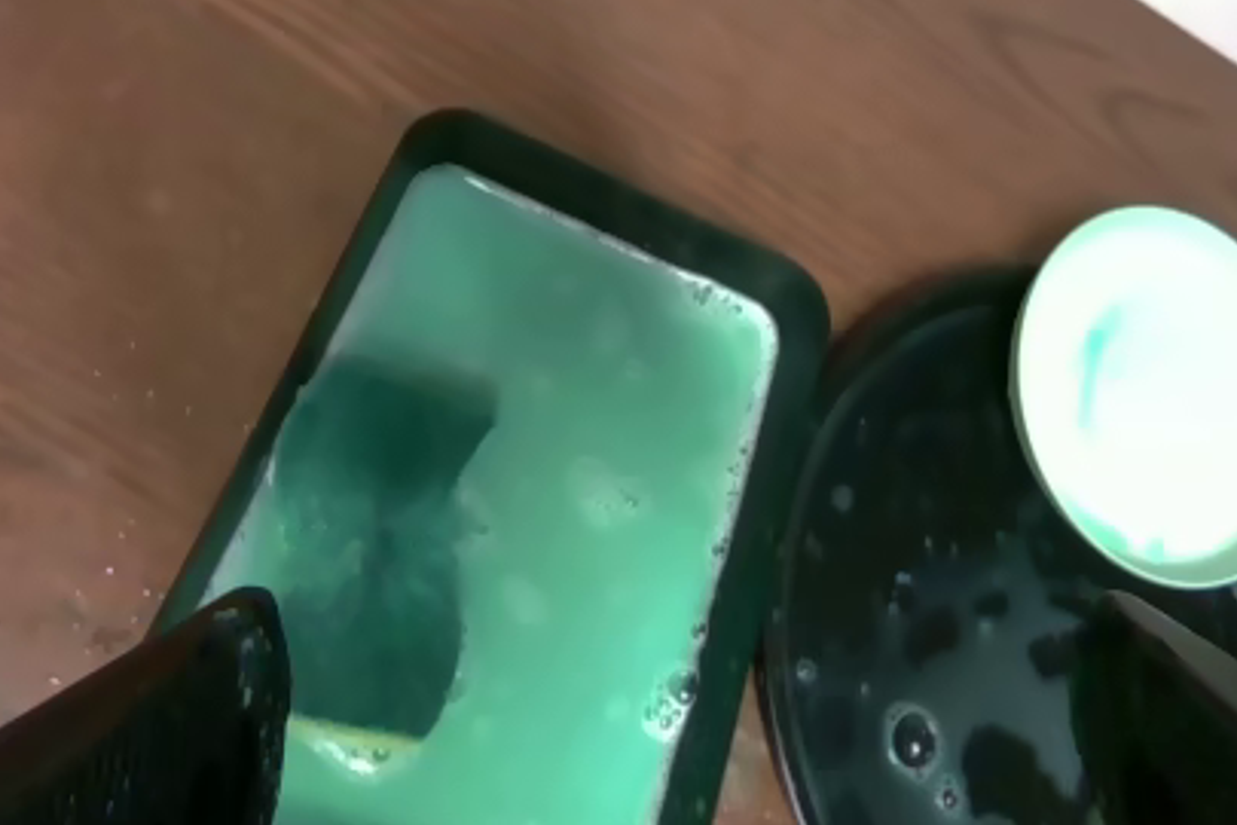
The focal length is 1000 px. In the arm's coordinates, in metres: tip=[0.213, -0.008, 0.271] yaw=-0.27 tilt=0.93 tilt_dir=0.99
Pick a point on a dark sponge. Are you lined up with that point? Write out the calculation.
Dark sponge: at (386, 524)
Where the gripper would land if lowered vertically: (356, 703)
Offset right in the image ≈ 0.002 m
Offset up in the image ≈ 0.060 m
Image right, in the arm's axes = (cos(yaw), sin(yaw)) = (cos(-0.27), sin(-0.27)) = (0.964, -0.267)
Image up, in the arm's axes = (-sin(yaw), cos(yaw)) = (0.267, 0.964)
Move = offset right × image right + offset up × image up = 0.002 × (0.964, -0.267) + 0.060 × (0.267, 0.964) = (0.018, 0.057) m
New position = tip + move = (0.213, -0.008) + (0.018, 0.057) = (0.231, 0.049) m
Distance to move = √(0.018² + 0.057²) = 0.060 m
Lined up (within 0.02 m)? 0.060 ≥ 0.02, so no
